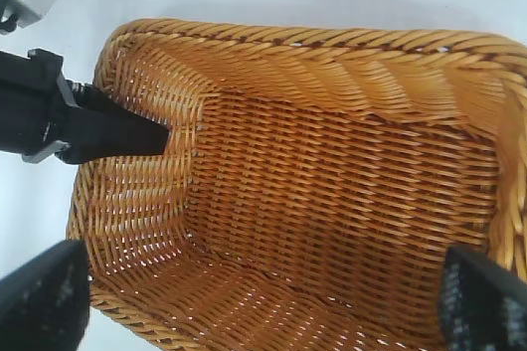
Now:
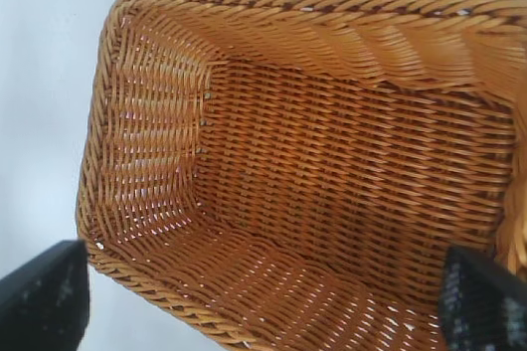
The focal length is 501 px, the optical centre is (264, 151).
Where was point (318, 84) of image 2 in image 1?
[308, 116]
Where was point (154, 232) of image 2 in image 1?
[143, 263]
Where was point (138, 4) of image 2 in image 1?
[133, 38]
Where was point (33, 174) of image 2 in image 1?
[23, 205]
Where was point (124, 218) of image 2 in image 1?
[114, 249]
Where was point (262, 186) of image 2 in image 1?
[252, 217]
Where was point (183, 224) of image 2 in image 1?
[173, 255]
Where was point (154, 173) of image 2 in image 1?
[145, 204]
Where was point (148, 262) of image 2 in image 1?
[137, 293]
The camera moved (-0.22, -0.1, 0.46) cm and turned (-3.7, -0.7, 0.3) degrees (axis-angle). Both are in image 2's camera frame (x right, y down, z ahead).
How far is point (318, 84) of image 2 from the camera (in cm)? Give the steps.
Same point in image 1: (308, 116)
Lens distortion: small
Corrected for the turn = (308, 116) rotated by (3.7, 0.7, -0.3) degrees = (314, 83)
Parallax in x = 314 − 318 = -4 px, too small to triangulate
Depth by eye ≈ 32.4 cm
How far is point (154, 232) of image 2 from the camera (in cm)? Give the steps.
Same point in image 1: (143, 263)
Lens distortion: small
Corrected for the turn = (143, 263) rotated by (3.7, 0.7, -0.3) degrees = (151, 230)
Parallax in x = 151 − 154 = -3 px, too small to triangulate
Depth by eye ≈ 36.5 cm
